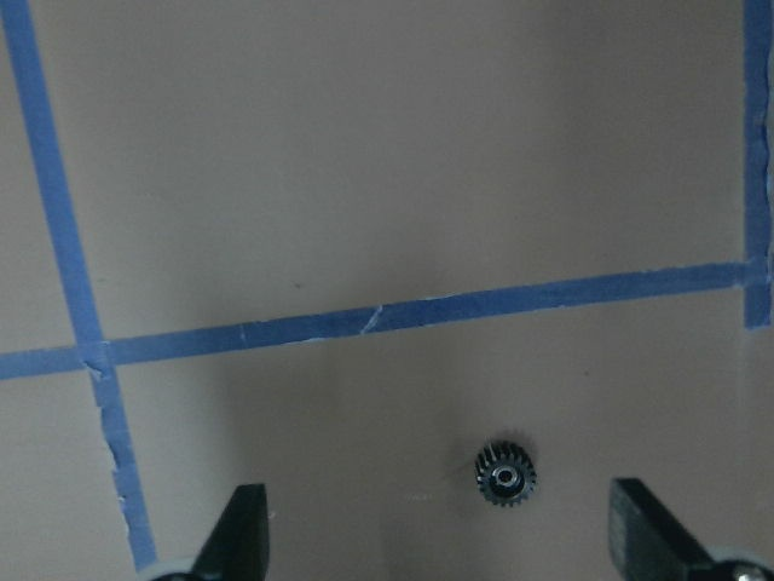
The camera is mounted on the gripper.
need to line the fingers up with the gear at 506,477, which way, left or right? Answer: Right.
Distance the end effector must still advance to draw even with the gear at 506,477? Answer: ~4.9 cm.
